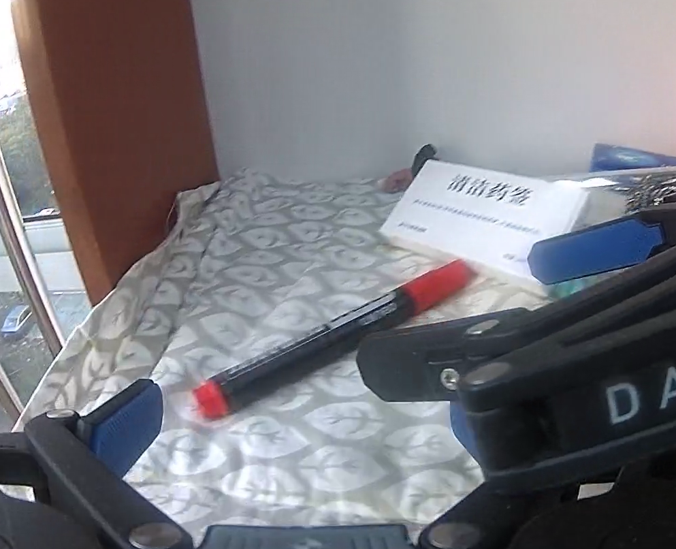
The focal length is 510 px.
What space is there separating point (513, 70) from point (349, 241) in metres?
0.203

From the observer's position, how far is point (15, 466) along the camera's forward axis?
3.12 inches

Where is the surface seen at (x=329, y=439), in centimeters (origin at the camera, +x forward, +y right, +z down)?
(20.7, -0.3, 7.0)

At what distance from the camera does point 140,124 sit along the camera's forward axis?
0.323m

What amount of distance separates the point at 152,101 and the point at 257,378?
0.762ft

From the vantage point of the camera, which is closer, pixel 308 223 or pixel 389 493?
pixel 389 493

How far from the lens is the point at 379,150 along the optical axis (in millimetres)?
434

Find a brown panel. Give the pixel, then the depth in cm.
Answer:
(102, 33), 26.3 cm

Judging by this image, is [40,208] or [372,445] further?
[40,208]

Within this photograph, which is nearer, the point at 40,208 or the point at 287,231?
the point at 287,231

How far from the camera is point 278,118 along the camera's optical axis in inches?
16.87

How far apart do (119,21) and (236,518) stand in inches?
11.85

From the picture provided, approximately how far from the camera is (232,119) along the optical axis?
433 millimetres

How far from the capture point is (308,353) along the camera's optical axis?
23.9 cm

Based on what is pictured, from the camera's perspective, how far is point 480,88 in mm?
394

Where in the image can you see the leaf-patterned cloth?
(265, 441)

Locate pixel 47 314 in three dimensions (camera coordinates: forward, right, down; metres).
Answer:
(0.673, -0.435, 0.062)

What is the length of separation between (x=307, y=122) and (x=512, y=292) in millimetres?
244

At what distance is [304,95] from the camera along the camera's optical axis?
1.360 ft
